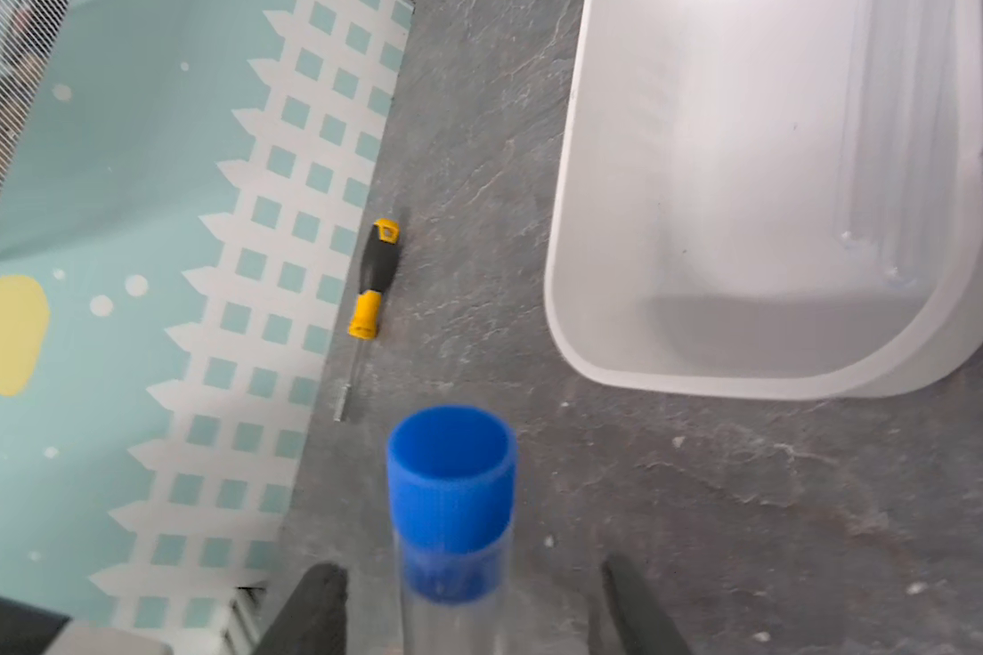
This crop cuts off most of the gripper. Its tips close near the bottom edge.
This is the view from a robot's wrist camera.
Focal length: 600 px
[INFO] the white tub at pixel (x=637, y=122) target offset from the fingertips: Right: 3.6 in, up: 0.4 in, forward: 10.2 in.
